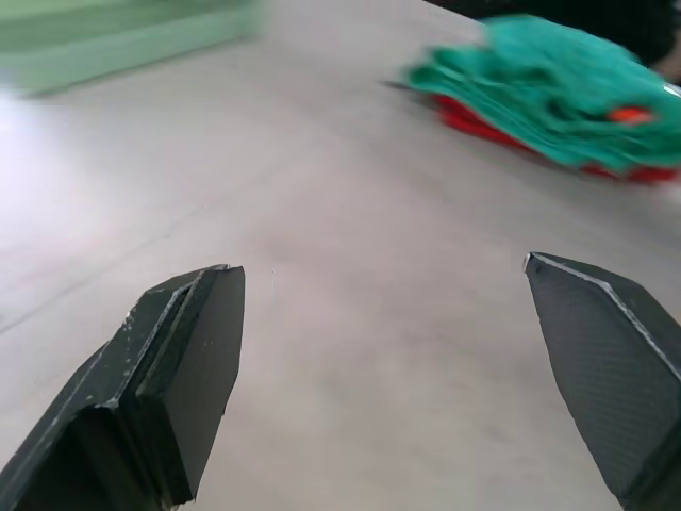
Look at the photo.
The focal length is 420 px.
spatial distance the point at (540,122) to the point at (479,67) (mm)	77
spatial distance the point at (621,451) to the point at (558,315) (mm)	28
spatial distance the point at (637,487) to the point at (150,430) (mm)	72
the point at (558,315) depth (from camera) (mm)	87
